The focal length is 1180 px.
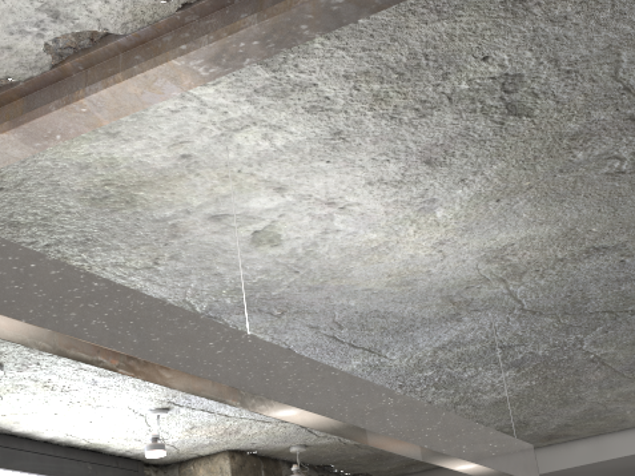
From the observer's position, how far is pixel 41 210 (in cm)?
249

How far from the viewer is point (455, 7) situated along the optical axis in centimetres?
197

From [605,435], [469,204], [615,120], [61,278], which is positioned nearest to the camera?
[61,278]

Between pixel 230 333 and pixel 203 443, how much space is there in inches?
113

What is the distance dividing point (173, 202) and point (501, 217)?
826mm

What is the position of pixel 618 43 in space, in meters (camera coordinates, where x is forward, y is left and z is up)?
(2.17, -0.53, 0.35)

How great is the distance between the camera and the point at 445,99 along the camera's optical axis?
89.3 inches

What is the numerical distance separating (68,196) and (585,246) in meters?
1.42

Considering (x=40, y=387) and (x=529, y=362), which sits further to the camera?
(x=529, y=362)

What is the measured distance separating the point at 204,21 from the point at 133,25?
0.38 feet

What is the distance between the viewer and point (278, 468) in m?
5.27

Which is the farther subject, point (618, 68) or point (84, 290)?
point (618, 68)

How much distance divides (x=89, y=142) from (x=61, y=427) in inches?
89.7

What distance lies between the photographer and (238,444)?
492 cm

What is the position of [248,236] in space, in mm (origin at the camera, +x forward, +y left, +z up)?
(2780, 164, 5)

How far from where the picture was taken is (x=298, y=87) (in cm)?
215

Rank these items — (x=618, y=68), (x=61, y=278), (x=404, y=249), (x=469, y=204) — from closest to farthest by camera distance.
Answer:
(x=61, y=278), (x=618, y=68), (x=469, y=204), (x=404, y=249)

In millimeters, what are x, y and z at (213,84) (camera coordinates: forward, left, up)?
(2091, 185, 273)

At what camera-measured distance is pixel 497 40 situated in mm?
2092

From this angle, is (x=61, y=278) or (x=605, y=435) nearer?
(x=61, y=278)

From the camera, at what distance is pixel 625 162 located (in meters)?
2.68

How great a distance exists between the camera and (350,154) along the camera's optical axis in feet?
8.01

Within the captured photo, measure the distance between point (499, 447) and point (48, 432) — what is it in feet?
6.16
